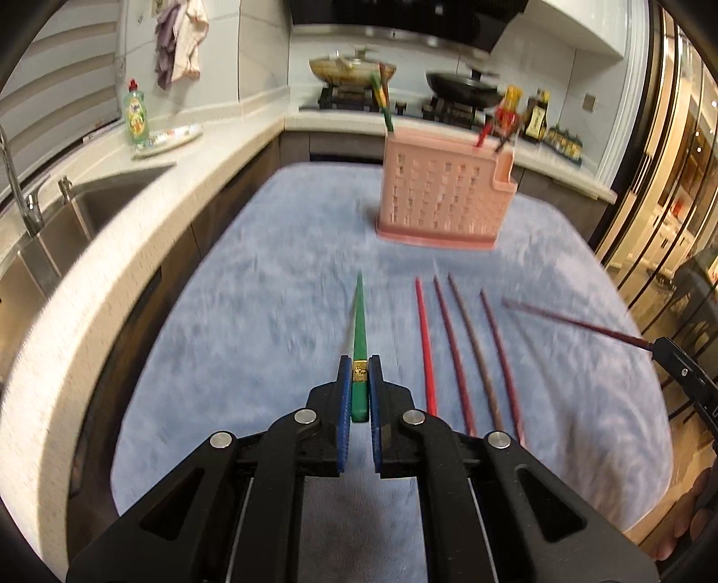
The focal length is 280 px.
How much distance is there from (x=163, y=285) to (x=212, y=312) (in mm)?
105

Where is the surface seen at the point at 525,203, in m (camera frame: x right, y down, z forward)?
(0.379, -0.200, 0.528)

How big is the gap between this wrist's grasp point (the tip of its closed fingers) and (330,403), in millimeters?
48

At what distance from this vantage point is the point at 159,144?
480mm

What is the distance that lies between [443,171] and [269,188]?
32.3 centimetres

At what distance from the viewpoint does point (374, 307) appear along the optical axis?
289mm

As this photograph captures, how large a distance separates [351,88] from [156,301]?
3.120 ft

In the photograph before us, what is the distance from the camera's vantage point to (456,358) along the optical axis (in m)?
0.25

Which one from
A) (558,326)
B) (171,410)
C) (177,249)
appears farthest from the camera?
(177,249)

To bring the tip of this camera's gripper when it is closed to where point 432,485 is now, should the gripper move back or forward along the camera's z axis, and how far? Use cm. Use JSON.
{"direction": "back", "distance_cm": 8.4}

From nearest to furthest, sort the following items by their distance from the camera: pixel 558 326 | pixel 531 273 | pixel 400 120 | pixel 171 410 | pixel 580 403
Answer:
pixel 171 410 < pixel 580 403 < pixel 558 326 < pixel 531 273 < pixel 400 120

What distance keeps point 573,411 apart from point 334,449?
285 millimetres

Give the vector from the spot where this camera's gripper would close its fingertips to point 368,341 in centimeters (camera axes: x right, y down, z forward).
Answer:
(0.8, 1.3, 13.0)

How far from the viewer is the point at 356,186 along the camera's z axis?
0.49 metres

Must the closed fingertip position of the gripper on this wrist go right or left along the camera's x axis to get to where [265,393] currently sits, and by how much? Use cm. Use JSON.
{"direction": "left", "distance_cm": 8.0}

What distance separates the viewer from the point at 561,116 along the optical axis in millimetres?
984

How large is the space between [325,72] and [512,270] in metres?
0.86

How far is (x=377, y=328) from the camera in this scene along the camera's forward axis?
27.1 centimetres

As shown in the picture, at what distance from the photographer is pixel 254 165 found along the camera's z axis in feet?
1.78

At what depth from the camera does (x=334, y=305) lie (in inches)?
11.33

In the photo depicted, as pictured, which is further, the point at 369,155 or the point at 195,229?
the point at 369,155

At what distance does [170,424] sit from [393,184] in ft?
1.16

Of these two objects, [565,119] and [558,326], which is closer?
[558,326]

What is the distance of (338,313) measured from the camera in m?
0.28

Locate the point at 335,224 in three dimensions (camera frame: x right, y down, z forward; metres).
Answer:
(-0.035, -0.096, 0.392)

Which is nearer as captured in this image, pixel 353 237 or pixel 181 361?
pixel 181 361

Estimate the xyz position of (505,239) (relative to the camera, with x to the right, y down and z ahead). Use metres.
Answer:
(0.239, -0.084, 0.405)
